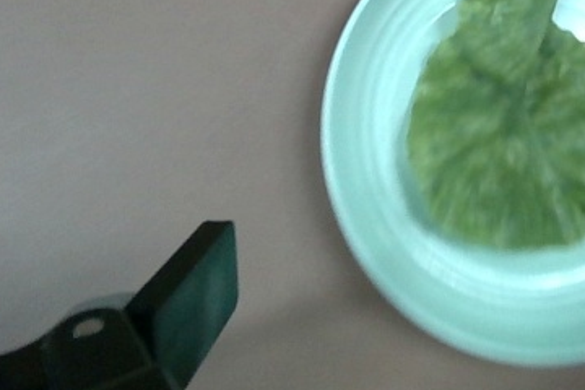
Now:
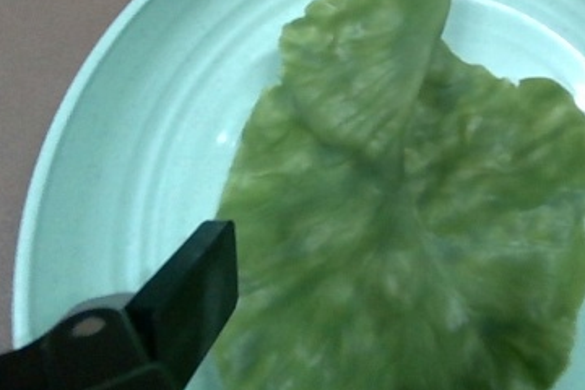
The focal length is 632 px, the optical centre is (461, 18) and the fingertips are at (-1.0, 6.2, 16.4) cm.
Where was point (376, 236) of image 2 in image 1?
[504, 128]
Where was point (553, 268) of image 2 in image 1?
out of view
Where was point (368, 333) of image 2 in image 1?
[494, 182]
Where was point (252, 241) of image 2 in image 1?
[435, 125]
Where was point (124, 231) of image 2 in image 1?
[360, 112]
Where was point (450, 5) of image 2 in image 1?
out of view
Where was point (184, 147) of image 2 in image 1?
[392, 66]
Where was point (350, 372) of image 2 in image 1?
[484, 202]
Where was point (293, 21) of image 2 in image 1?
out of view
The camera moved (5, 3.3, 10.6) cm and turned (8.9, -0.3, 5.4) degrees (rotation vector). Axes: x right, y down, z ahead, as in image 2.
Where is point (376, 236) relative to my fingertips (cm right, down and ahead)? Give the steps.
Same point in image 1: (504, 128)
Lens distortion: small
Without the rotation = (504, 128) rotated by (-8.9, 0.3, -5.4) degrees = (524, 228)
Disparity in x = 524 − 376 = 148 px
Pixels from centre = 524 − 461 = 63 px
Depth = (focal length × move right − pixels from centre × move ahead) ÷ disparity = (632 × 5 − 63 × 10.6) ÷ 148 = (3160 − 667.8) ÷ 148 = 2492.2 ÷ 148 = 16.8 cm
Right of the camera = (x − centre x) × depth ÷ focal length = (376 − 461) × 16.8 ÷ 632 = -2.3 cm
Down from the camera = (y − centre y) × depth ÷ focal length = (236 − 18) × 16.8 ÷ 632 = 5.8 cm
From the fingertips = (right, down, depth) − fingertips = (-2.3, 5.8, 16.8) − (-1.0, 6.2, 16.4) = (-1.3, -0.4, 0.4) cm
Between the fingers? yes
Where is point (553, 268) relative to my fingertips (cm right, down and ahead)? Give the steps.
Same point in image 1: out of view, so can't triangulate
Estimated depth ≈ 17.2 cm
Right of the camera = (x − centre x) × depth ÷ focal length = (553 − 461) × 17.2 ÷ 632 = 2.5 cm
Down from the camera = (y − centre y) × depth ÷ focal length = (268 − 18) × 17.2 ÷ 632 = 6.8 cm
From the fingertips = (right, down, depth) − fingertips = (2.5, 6.8, 17.2) − (-1.0, 6.2, 16.4) = (3.5, 0.6, 0.8) cm
Between the fingers? maybe
